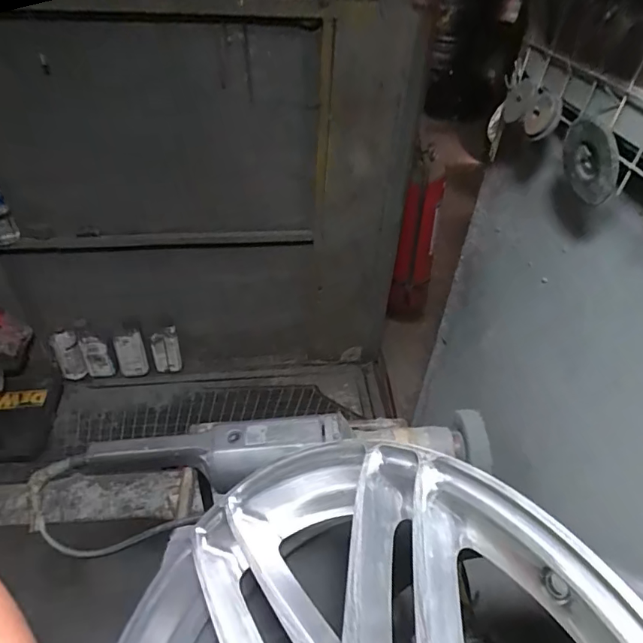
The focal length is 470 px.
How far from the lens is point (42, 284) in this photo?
133.7 centimetres

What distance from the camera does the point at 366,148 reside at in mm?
1181

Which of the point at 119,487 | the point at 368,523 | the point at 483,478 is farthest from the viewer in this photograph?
the point at 119,487

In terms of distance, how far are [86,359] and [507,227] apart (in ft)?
4.255

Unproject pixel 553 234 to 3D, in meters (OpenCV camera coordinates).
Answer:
(0.313, -0.117, 0.632)

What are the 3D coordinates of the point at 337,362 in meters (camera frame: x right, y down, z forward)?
(0.057, 0.143, 1.645)

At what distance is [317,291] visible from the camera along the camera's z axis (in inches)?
61.45

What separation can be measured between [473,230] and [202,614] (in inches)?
26.98

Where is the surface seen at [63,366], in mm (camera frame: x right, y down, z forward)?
(-799, 141, 1453)

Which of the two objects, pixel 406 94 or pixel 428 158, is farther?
pixel 428 158

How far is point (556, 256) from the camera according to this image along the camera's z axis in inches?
24.28

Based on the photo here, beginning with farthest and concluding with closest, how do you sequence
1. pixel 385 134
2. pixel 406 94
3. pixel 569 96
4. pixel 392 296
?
pixel 392 296 → pixel 385 134 → pixel 406 94 → pixel 569 96

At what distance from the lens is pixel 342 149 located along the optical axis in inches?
45.33

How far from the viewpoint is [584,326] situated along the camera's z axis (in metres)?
0.589

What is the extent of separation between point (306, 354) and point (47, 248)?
2.852ft

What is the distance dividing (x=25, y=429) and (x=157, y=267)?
23.75 inches

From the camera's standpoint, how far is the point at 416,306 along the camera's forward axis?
1.669 m

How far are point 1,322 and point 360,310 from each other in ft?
3.455

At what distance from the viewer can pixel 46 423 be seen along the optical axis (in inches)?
54.25

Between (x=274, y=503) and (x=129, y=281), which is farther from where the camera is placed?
(x=129, y=281)

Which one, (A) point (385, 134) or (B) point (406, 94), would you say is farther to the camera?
(A) point (385, 134)

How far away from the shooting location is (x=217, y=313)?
5.146ft

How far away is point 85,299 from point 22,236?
0.253 metres
